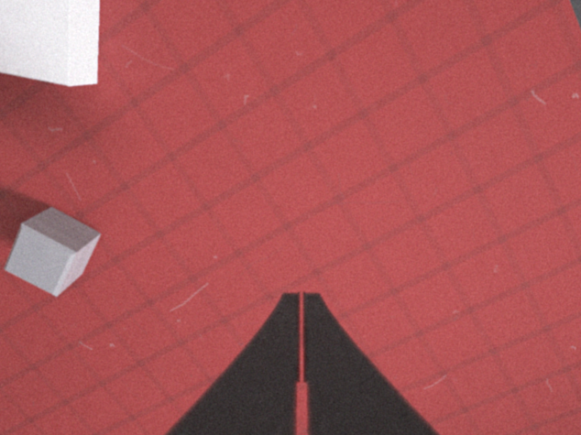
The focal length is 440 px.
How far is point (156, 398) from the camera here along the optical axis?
0.718 ft

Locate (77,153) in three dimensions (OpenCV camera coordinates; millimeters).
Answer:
(-87, -26, 179)

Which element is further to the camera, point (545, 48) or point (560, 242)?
point (560, 242)

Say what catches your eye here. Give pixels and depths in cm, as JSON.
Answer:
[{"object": "block", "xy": [51, 250], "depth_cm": 16.8}]

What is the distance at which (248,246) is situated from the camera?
188 mm

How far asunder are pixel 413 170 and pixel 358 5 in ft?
0.211

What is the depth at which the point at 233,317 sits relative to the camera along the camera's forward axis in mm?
200

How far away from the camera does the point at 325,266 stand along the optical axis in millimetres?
189

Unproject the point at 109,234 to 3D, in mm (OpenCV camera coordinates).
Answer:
(-79, 8, 190)

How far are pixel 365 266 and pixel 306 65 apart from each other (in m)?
0.086

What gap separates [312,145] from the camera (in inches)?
6.77

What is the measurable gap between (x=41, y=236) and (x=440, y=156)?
157 mm

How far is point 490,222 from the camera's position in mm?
178

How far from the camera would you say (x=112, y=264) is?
0.195m

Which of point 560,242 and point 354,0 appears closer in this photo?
point 354,0

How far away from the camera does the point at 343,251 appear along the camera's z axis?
186 millimetres

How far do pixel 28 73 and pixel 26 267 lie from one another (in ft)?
0.242
